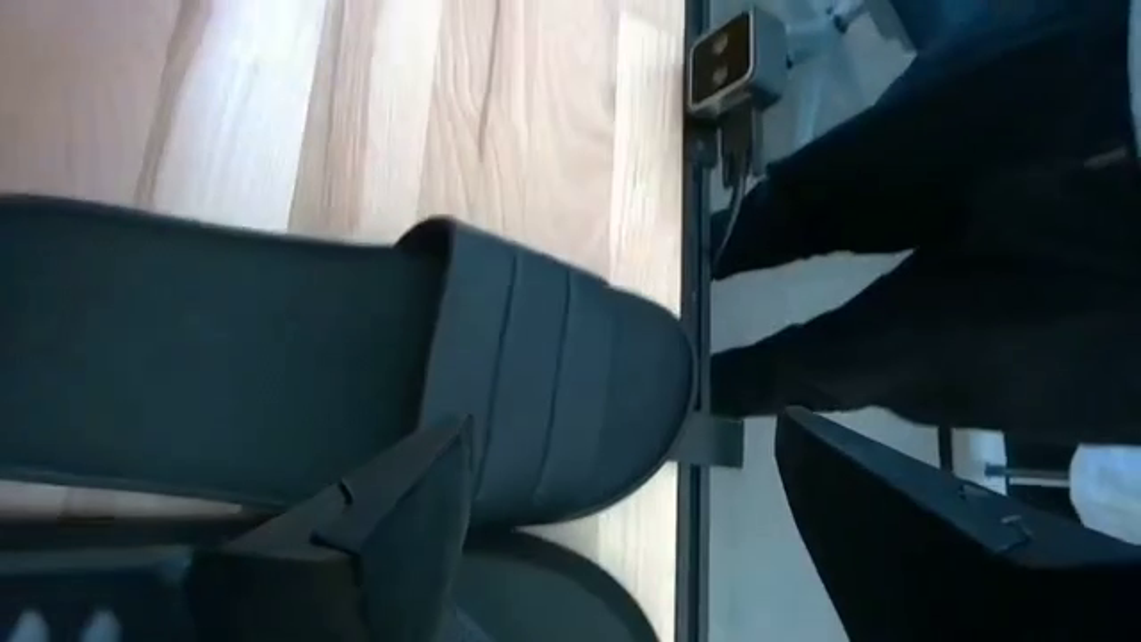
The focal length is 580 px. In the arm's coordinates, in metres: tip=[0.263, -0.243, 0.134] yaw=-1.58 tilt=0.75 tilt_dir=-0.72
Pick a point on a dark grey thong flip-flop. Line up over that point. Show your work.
Dark grey thong flip-flop: pixel (227, 357)
Where the gripper would land: (427, 434)
Error right in the picture ~ -0.067 m
Error up in the picture ~ 0.023 m
Picture right, in the arm's axes = (cos(yaw), sin(yaw)) = (cos(-1.58), sin(-1.58)) = (-0.009, -1.000)
Picture up, in the arm's axes = (-sin(yaw), cos(yaw)) = (1.000, -0.009)
Move = error right * picture right + error up * picture up = -0.067 * (-0.009, -1.000) + 0.023 * (1.000, -0.009) = (0.024, 0.067) m
Goal = tip + move = (0.263, -0.243) + (0.024, 0.067) = (0.287, -0.176) m
Length of the move = sqrt(0.024**2 + 0.067**2) = 0.071 m
Lined up before the move (within 0.02 m)? 0.071 >= 0.02, so no
